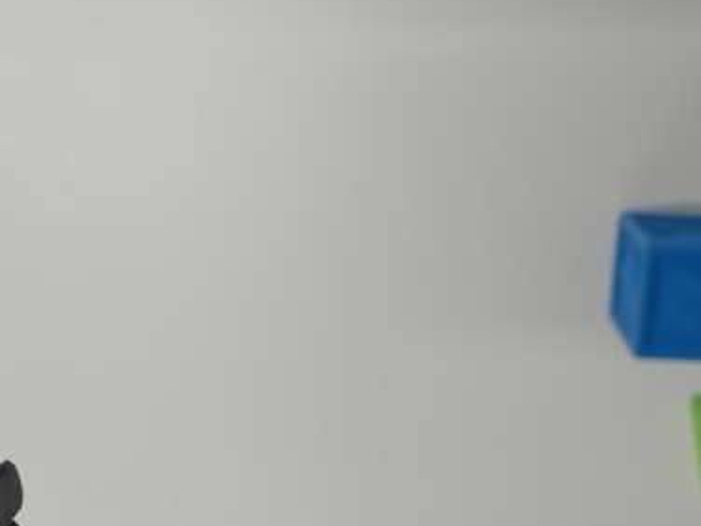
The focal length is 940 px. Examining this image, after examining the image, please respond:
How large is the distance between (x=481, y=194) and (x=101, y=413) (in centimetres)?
22.4

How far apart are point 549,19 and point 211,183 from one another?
176 millimetres

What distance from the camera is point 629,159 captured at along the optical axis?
43.7cm

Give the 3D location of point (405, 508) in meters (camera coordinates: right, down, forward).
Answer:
(0.029, 0.128, 0.497)

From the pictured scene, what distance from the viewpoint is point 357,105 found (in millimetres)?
441

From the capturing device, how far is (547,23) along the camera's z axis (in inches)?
16.67

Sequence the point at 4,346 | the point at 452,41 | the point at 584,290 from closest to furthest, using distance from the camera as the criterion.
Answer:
1. the point at 452,41
2. the point at 584,290
3. the point at 4,346

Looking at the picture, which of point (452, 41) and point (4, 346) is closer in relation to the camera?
point (452, 41)

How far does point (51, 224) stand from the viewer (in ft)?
1.542

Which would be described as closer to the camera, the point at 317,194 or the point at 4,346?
the point at 317,194

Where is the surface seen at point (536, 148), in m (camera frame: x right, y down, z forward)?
(0.087, -0.054, 0.439)

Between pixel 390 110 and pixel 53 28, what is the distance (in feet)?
0.521

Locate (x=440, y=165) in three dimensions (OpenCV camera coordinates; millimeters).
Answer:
(43, -47, 445)

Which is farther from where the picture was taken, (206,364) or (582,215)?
(206,364)

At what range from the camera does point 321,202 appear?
45.5 cm

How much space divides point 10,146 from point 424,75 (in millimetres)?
199

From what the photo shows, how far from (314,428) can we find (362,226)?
11.0 centimetres

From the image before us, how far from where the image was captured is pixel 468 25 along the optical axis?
0.426 meters

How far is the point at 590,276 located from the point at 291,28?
18.5 cm

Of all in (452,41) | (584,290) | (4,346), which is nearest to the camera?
(452,41)

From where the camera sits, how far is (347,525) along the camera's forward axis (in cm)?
50.2

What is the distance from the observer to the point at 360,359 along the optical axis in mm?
476

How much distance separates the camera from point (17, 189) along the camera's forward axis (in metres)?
0.466
